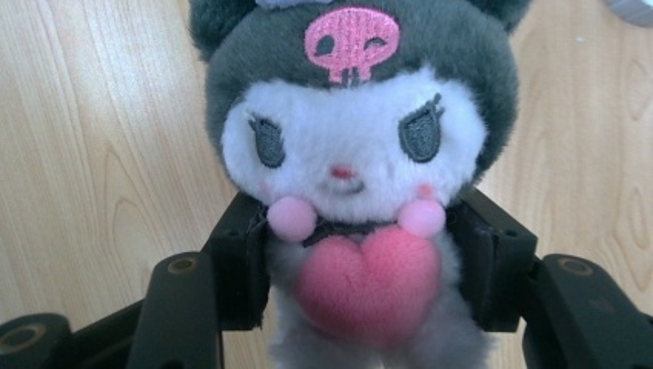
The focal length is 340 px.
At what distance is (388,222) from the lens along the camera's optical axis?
0.079 metres

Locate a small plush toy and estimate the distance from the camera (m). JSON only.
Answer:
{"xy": [354, 154], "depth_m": 0.072}

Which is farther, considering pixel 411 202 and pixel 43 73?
pixel 43 73

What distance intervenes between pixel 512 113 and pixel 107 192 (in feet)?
0.656

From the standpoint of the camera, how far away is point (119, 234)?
19.0 centimetres

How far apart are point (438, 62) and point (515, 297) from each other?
0.054 metres

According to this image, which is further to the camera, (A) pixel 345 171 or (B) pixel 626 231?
(B) pixel 626 231

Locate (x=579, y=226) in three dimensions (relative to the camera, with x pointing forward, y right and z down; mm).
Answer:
(187, 143, 24)

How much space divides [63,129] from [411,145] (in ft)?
0.643

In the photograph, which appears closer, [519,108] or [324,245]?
[324,245]

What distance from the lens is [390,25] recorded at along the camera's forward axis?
0.067 meters

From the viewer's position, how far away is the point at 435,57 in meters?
0.068

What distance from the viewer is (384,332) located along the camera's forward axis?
0.070m

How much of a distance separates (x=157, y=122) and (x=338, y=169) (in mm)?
145

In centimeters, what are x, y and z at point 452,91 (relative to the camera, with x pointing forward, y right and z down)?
(7.0, 2.6, -1.9)

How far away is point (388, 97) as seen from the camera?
7.0cm

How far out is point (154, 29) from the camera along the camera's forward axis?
17.3cm

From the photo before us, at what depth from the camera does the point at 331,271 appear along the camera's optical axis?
7.2 centimetres
